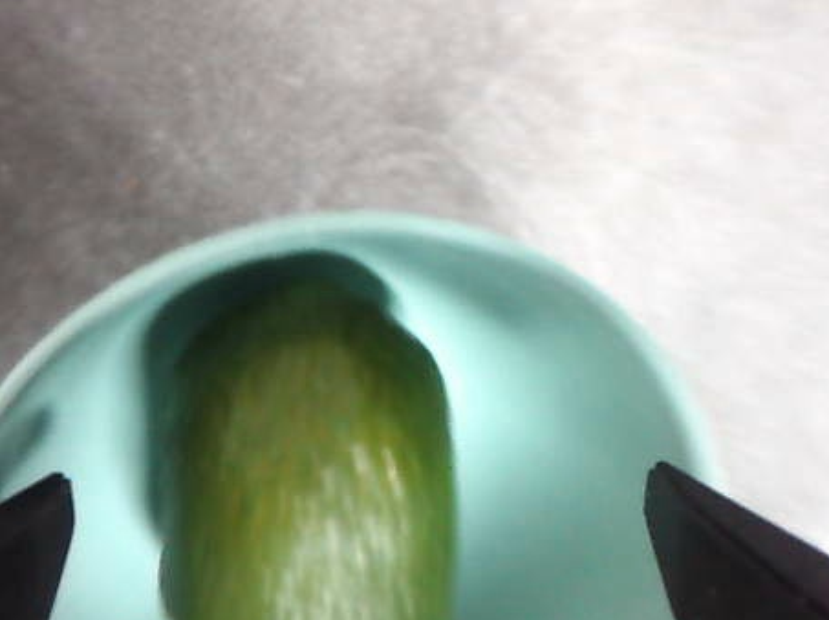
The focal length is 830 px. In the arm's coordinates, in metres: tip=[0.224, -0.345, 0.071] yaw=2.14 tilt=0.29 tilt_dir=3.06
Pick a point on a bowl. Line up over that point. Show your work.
Bowl: pixel (568, 456)
Spot straight below the gripper: (369, 490)
Offset right in the picture ≈ 0.046 m
Offset up in the picture ≈ -0.008 m (as if seen from straight overhead; perspective puts the point's pixel above the landing spot)
Picture right, in the arm's axes = (cos(yaw), sin(yaw)) = (cos(2.14), sin(2.14)) = (-0.539, 0.842)
Picture up, in the arm's axes = (-sin(yaw), cos(yaw)) = (-0.842, -0.539)
Move = offset right × picture right + offset up × picture up = 0.046 × (-0.539, 0.842) + (-0.008) × (-0.842, -0.539) = (-0.018, 0.043) m
New position = tip + move = (0.224, -0.345) + (-0.018, 0.043) = (0.206, -0.302) m
Distance to move = √((-0.018)² + 0.043²) = 0.047 m
Lined up already (within 0.02 m)? 0.047 ≥ 0.02, so no
